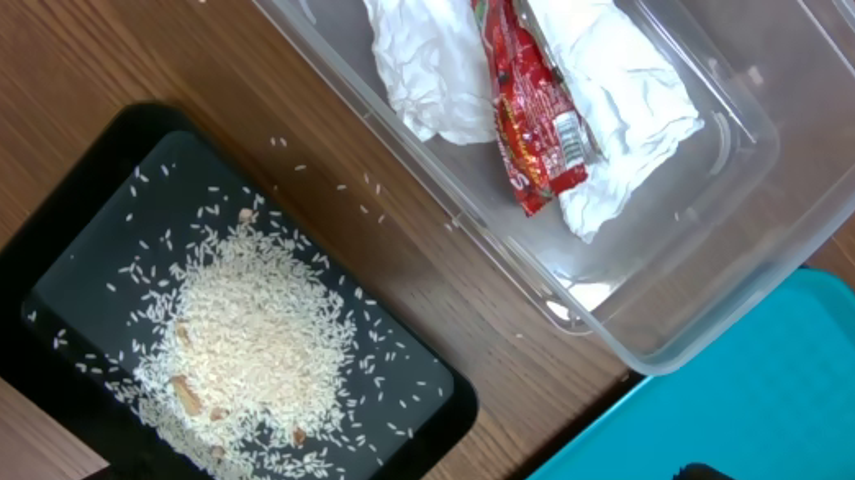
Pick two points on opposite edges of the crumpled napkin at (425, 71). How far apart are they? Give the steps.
Actual size ≈ 6.1 cm
Edge pixels: (382, 79), (485, 61)
Apparent size = √((485 - 382)² + (79 - 61)²) = 105 px
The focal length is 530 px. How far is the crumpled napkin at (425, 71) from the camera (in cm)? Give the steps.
Distance = focal length × actual size / apparent size = 530 × 6.1 / 105 = 30.8 cm
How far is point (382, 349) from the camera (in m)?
0.356
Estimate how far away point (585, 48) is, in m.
0.305
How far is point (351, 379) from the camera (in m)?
0.358
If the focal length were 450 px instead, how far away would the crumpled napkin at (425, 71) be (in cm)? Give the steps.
Distance = focal length × actual size / apparent size = 450 × 6.1 / 105 = 26.1 cm
